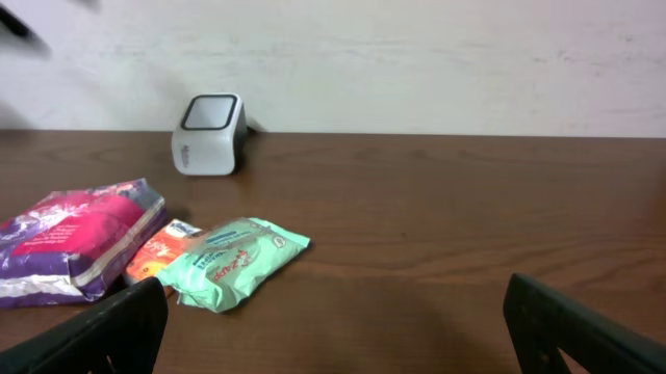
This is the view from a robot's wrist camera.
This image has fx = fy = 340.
Q1. Give the true size of the package at (215,274) along its longest axis. I need it in inches.
A1. ~4.4 inches.

